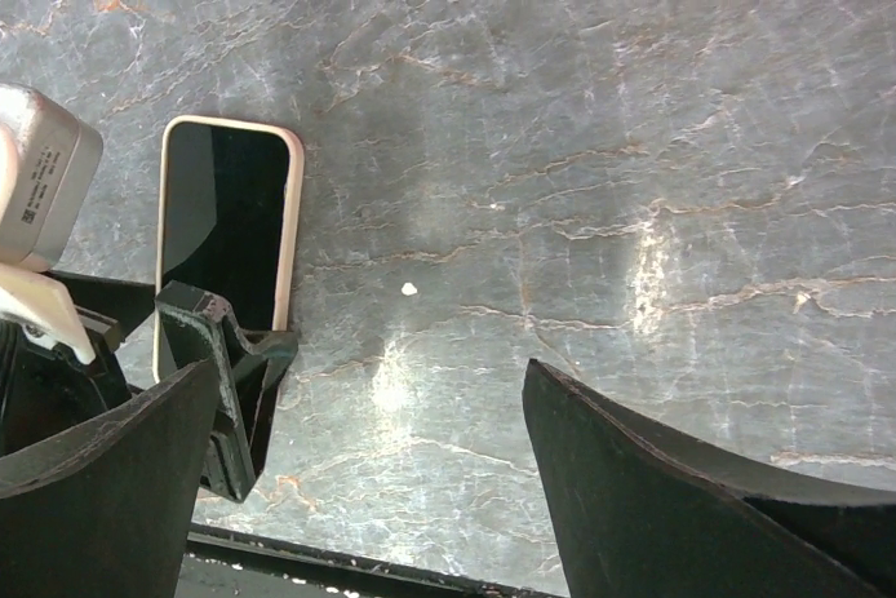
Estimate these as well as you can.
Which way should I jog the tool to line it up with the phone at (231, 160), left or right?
left
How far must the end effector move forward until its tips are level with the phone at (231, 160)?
Roughly 15 cm.
